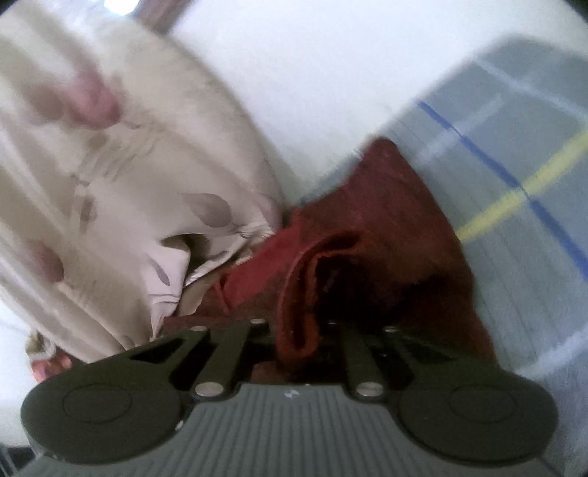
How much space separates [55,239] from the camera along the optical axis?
465 millimetres

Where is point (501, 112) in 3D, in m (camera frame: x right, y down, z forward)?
(0.212, -0.131, 0.188)

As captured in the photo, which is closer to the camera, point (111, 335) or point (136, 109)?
point (136, 109)

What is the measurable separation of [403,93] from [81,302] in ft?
2.427

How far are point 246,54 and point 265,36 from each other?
1.33 inches

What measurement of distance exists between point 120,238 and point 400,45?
24.71 inches

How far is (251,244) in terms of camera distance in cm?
44.7

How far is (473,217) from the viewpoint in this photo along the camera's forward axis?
6.93 inches

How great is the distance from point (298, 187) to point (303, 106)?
12.8 cm

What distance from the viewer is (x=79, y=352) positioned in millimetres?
917

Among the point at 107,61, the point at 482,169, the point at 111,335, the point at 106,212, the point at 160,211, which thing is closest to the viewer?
the point at 482,169

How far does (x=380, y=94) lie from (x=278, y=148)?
0.539 ft

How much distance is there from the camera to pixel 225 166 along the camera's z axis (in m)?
0.353

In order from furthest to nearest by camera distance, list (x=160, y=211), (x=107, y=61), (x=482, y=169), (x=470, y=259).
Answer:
(x=160, y=211) > (x=107, y=61) > (x=482, y=169) > (x=470, y=259)

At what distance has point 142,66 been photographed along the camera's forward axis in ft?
0.873

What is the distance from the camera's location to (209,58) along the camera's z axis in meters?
0.289

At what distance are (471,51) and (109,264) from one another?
0.815m

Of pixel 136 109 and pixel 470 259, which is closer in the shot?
pixel 470 259

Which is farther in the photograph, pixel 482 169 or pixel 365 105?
pixel 365 105

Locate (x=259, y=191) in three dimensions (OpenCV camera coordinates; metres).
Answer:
(-0.040, -0.072, 0.373)

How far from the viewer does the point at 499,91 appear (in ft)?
0.643

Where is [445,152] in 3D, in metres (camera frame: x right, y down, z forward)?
(0.156, -0.091, 0.230)

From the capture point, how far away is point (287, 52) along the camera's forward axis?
0.282 meters
